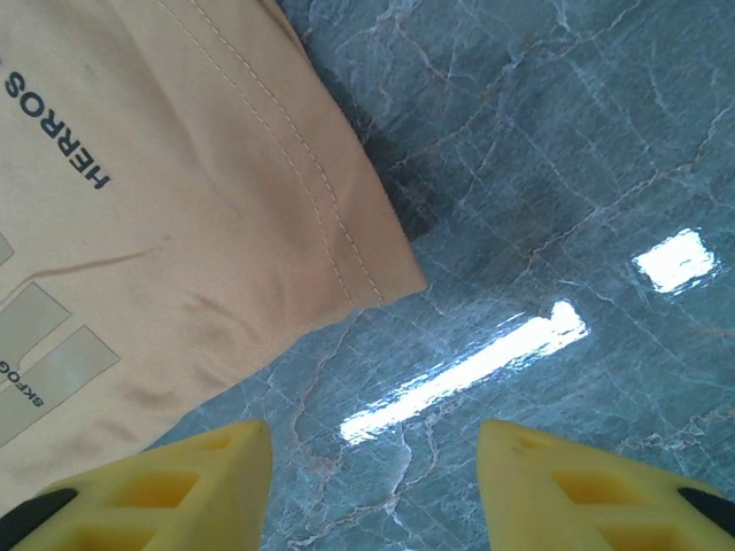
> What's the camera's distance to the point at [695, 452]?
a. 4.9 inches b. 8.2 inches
a
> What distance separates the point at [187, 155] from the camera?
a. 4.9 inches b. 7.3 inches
a
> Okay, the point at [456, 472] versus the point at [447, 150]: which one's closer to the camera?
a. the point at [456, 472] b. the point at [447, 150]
b
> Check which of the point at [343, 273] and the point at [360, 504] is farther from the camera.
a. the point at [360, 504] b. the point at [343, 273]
a
